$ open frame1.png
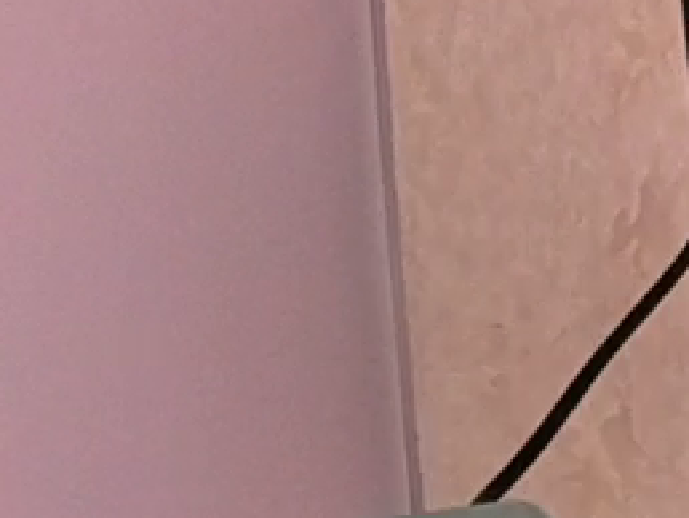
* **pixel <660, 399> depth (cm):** 46.0
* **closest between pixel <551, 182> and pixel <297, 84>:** pixel <551, 182>
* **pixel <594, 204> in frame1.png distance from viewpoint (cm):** 48.8
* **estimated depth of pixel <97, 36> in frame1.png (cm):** 56.8
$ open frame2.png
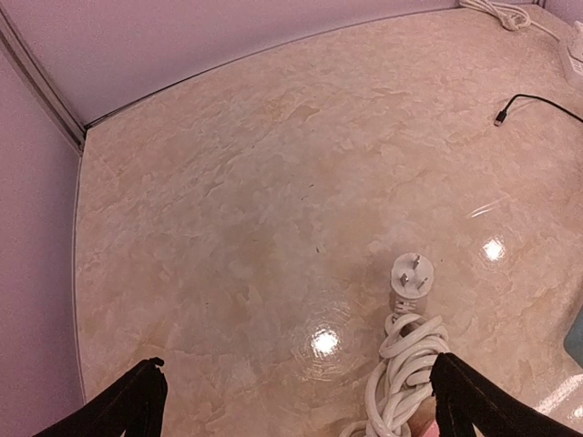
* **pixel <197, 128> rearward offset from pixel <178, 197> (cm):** 5.9
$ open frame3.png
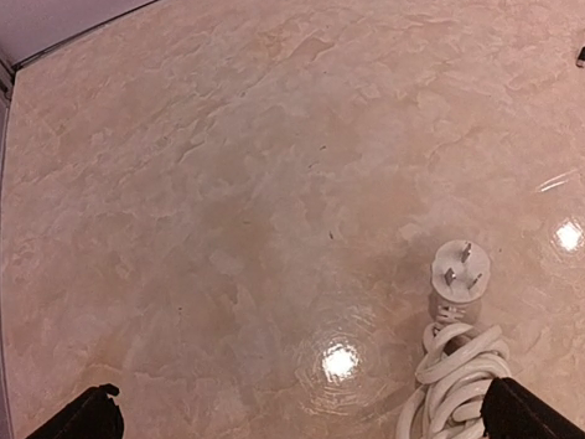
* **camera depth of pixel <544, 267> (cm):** 25.4
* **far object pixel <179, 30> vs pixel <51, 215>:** pixel <179, 30>
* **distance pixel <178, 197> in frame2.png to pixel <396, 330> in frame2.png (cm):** 26.7
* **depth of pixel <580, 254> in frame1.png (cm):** 49.9
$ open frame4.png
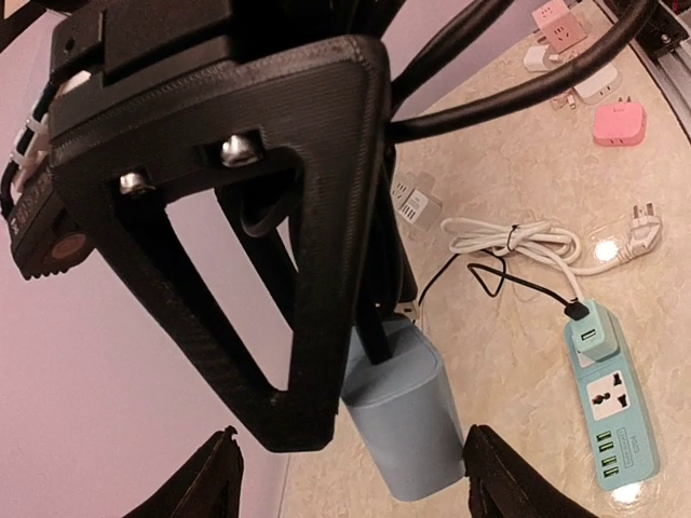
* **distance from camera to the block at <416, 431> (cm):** 8.9
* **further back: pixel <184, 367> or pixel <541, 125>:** pixel <184, 367>
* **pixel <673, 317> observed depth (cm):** 24.3
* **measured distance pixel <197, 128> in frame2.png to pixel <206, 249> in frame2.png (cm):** 18.7
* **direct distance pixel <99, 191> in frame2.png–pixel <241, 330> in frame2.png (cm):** 28.1
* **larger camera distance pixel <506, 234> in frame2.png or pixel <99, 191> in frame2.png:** pixel <99, 191> in frame2.png
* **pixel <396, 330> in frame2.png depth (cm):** 21.1
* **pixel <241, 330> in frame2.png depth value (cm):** 26.3
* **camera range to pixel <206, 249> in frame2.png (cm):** 30.9
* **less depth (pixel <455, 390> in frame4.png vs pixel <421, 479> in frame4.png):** pixel <421, 479> in frame4.png
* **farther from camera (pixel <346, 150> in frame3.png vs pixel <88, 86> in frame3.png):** pixel <88, 86> in frame3.png
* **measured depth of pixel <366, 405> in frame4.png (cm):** 8.8
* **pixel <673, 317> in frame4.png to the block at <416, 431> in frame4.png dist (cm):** 30.7
